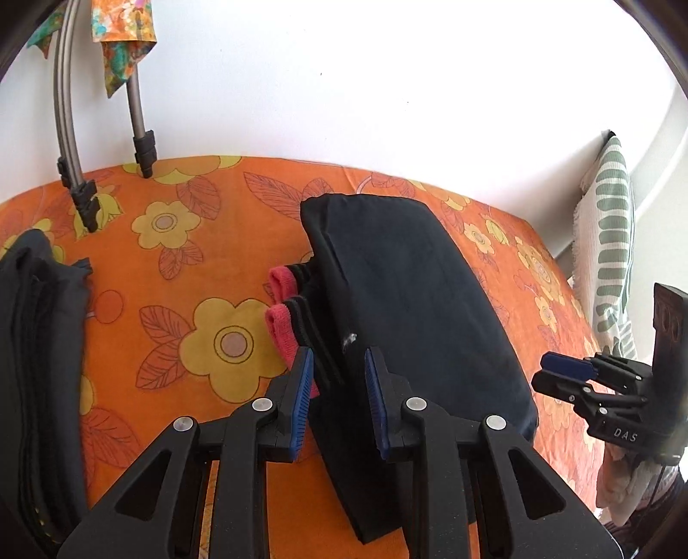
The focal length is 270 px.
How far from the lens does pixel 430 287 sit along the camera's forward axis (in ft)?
0.59

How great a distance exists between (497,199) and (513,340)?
0.36 m

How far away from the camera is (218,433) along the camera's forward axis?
66 millimetres

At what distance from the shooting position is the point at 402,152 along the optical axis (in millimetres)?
339

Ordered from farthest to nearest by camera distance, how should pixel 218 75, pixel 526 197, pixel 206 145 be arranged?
pixel 526 197, pixel 206 145, pixel 218 75

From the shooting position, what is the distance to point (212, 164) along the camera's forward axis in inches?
10.13

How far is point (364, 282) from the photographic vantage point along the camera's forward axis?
0.519 feet

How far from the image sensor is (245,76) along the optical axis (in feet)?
0.65

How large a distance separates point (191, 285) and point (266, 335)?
0.07 metres

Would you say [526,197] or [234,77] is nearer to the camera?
[234,77]

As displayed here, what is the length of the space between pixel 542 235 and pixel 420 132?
2.203 feet

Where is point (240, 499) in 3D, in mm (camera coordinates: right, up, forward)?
(-21, -47, 41)

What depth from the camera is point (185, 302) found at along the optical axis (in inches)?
6.39

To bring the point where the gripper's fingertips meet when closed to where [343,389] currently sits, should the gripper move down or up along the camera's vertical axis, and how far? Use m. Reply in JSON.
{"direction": "down", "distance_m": 0.021}

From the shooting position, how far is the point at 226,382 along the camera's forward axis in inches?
5.61

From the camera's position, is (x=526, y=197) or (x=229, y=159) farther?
(x=526, y=197)

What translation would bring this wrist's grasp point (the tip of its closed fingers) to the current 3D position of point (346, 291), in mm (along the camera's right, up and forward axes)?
(5, 31, 19)

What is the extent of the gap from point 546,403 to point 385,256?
269mm

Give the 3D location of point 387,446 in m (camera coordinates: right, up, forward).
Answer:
(0.014, -0.046, 0.064)

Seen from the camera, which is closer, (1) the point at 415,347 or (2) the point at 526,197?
(1) the point at 415,347

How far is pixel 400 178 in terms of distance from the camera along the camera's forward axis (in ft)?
1.23

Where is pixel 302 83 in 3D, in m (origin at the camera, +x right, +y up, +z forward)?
(-0.039, 0.220, 0.226)

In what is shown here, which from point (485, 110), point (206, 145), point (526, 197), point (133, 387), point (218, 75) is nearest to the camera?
point (133, 387)

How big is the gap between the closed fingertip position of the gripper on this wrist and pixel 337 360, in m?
0.01

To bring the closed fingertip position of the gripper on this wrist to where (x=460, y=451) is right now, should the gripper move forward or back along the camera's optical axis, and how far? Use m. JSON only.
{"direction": "back", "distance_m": 0.068}

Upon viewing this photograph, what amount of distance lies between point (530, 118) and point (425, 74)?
0.25 meters

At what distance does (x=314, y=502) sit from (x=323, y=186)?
297 millimetres
